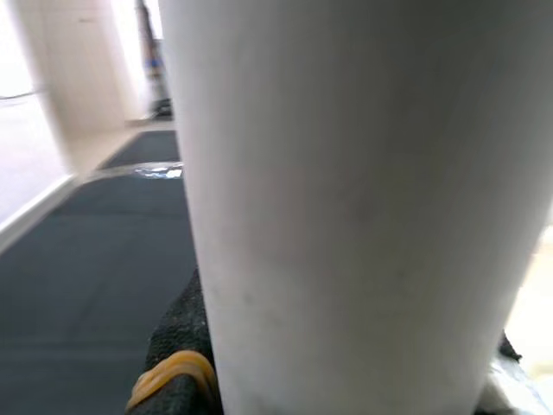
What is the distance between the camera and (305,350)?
0.06 m

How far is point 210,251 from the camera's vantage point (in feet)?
0.19

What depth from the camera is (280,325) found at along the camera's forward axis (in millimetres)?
55

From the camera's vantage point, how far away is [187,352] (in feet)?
0.21

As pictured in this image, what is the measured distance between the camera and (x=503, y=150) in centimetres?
4.2

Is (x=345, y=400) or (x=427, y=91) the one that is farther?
(x=345, y=400)

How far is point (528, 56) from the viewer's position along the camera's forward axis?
0.04 m

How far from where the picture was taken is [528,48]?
0.04 meters

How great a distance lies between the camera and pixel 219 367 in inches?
2.53

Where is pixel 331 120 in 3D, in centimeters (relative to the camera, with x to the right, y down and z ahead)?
(0.6, -1.0, 4.0)

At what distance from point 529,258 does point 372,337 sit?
2.7cm

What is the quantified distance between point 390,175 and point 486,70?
0.01 m

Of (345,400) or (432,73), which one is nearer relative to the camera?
(432,73)

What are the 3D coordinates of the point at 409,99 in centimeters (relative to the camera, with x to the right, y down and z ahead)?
(1.5, -1.2, 3.9)

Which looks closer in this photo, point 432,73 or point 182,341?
point 432,73

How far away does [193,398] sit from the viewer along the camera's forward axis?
6.2cm

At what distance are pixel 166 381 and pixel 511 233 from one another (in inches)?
2.37

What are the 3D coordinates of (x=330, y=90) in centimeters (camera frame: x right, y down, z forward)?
(0.6, -1.3, 3.9)

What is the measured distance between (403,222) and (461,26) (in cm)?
2.3

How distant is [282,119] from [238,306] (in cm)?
3.2

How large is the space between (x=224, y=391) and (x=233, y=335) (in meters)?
0.01
